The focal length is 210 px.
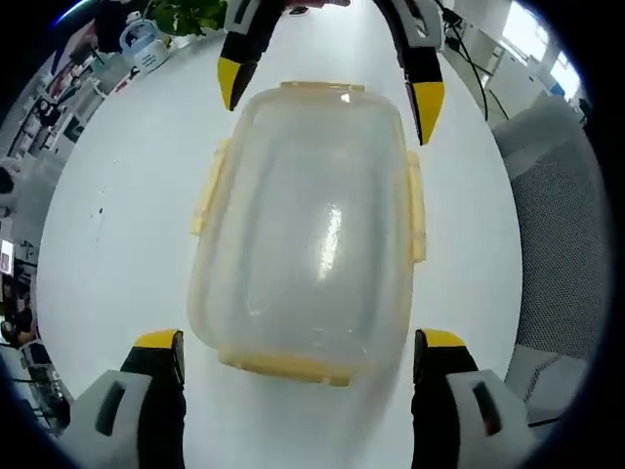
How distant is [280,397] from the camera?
13.3cm

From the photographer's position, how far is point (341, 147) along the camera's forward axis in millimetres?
187

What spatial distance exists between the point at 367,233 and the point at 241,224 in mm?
107

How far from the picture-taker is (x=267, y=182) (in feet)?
0.600

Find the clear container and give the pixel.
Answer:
(308,234)

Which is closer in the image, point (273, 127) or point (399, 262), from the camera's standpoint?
point (399, 262)

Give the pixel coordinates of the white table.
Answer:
(117, 225)

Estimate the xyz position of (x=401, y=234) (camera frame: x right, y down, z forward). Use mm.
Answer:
(78, -2, 161)

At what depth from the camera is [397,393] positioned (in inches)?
4.91

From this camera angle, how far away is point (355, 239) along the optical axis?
16.3cm

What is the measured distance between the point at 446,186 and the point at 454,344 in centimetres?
15.7

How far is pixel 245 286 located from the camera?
160 millimetres

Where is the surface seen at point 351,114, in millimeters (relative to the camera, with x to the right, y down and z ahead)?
(48, -136, 199)

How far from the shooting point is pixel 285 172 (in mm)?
184

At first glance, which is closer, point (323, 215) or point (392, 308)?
point (392, 308)

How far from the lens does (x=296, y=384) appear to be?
0.135 m

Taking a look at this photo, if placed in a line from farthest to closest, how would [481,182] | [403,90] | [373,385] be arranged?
[403,90]
[481,182]
[373,385]

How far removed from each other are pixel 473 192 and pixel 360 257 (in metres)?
0.149

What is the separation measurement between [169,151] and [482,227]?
379mm
